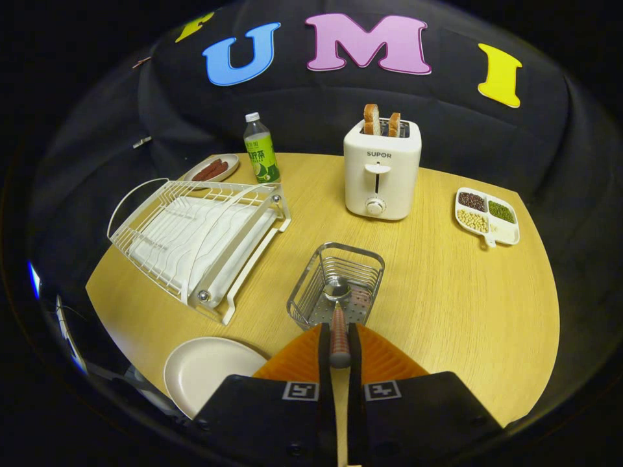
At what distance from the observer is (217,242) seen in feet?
1.220

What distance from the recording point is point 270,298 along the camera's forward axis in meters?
0.290

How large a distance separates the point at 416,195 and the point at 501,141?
17.08 inches

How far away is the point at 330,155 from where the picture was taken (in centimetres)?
60.4

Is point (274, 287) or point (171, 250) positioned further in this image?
point (171, 250)

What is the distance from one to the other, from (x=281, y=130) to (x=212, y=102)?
0.350 m

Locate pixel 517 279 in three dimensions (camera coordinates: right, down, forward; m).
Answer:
(0.342, 0.087, 0.221)

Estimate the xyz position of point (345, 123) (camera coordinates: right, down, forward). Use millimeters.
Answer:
(91, -389, 565)

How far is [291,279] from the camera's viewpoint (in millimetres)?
309

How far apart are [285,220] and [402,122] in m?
0.348

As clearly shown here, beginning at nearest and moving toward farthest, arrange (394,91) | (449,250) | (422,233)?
(449,250)
(422,233)
(394,91)

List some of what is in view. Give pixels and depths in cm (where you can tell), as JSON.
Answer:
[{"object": "pale round plate", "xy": [206, 370], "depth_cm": 20.6}, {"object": "white dish rack", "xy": [200, 233]}, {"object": "spoon", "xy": [338, 305]}, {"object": "wire basket", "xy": [311, 285]}, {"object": "white toaster", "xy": [382, 169], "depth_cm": 28.3}, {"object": "green bottle", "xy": [262, 151], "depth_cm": 43.0}]

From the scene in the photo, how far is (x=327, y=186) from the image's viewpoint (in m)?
0.477

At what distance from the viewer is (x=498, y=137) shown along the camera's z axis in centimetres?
39.4

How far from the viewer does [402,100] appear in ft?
1.463

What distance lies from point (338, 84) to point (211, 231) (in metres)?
0.559

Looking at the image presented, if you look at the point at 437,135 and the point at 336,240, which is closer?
the point at 336,240

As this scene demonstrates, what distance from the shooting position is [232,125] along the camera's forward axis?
0.679m
